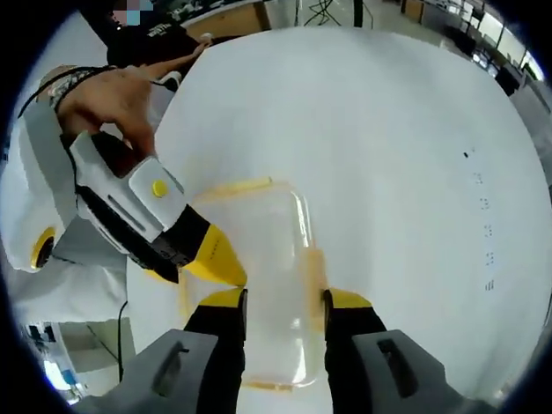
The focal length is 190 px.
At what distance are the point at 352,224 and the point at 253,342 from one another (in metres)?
0.178

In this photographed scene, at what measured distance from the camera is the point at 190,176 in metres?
0.256

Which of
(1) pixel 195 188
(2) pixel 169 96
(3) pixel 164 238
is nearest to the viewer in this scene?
(3) pixel 164 238

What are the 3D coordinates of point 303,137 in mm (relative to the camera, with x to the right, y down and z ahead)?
(36, -91, 232)

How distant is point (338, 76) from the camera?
0.852 ft

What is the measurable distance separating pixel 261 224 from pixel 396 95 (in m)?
0.305

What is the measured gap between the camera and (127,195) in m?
0.062

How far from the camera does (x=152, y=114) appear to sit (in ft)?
1.082

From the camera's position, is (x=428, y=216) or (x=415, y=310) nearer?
(x=415, y=310)

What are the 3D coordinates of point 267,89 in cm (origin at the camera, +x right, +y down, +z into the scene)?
(-1.6, -20.4, 27.7)

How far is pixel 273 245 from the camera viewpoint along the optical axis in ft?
0.665

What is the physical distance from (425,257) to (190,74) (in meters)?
0.627

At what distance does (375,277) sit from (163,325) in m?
0.298

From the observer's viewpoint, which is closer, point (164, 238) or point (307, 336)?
point (164, 238)

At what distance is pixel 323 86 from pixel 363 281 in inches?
11.51

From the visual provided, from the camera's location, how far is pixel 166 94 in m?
0.349

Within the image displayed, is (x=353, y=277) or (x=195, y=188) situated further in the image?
(x=195, y=188)

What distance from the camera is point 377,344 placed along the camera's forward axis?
48 mm

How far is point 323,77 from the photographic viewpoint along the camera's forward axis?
264 mm

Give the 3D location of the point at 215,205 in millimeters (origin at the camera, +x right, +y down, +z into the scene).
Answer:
(-79, -2, 233)

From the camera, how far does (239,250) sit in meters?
0.209

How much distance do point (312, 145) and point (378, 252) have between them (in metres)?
0.151

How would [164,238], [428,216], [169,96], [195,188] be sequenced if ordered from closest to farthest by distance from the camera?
1. [164,238]
2. [428,216]
3. [195,188]
4. [169,96]
